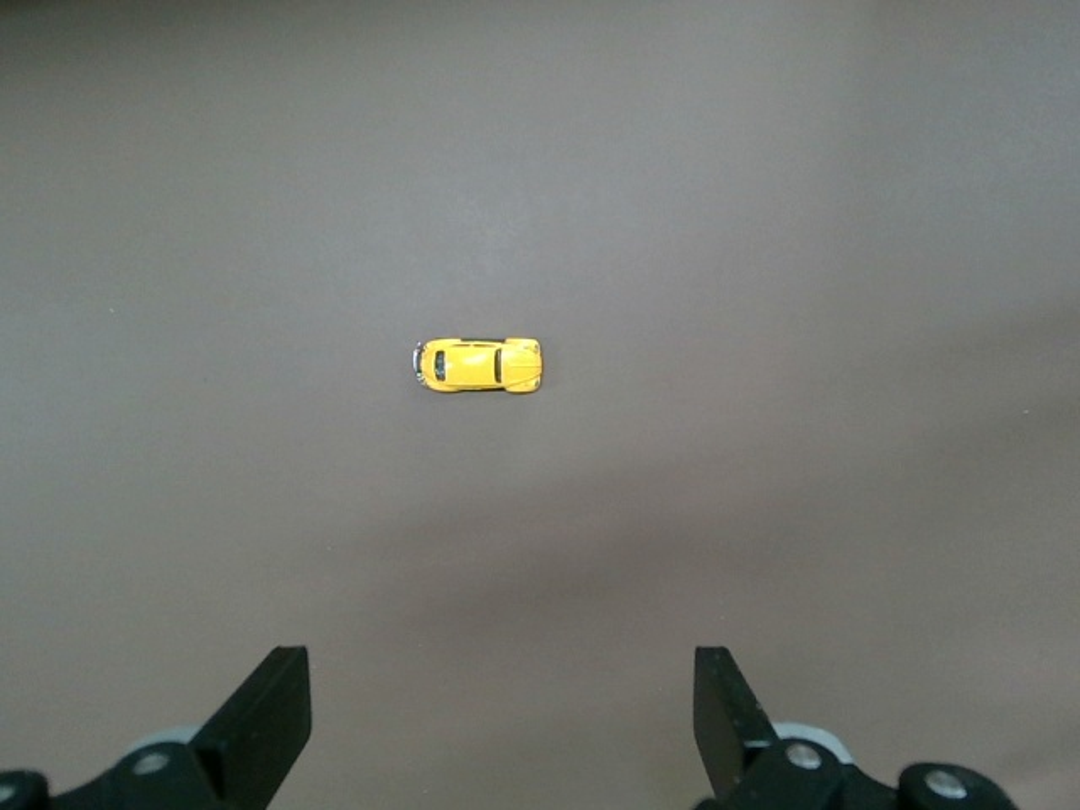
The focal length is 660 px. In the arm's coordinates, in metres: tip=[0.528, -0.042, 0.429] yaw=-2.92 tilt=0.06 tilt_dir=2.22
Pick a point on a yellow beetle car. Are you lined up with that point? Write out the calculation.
Yellow beetle car: at (448, 363)
Going straight down, the gripper lands at: (522, 414)
Error right in the image ≈ -0.063 m
Error up in the image ≈ 0.050 m
Image right, in the arm's axes = (cos(yaw), sin(yaw)) = (cos(-2.92), sin(-2.92)) = (-0.976, -0.220)
Image up, in the arm's axes = (-sin(yaw), cos(yaw)) = (0.220, -0.976)
Move = error right * image right + error up * image up = -0.063 * (-0.976, -0.220) + 0.050 * (0.220, -0.976) = (0.072, -0.035) m
Target = tip + move = (0.528, -0.042) + (0.072, -0.035) = (0.600, -0.077) m
Length of the move = sqrt(0.072^2 + (-0.035)^2) = 0.080 m
Lined up (within 0.02 m)? 0.080 >= 0.02, so no
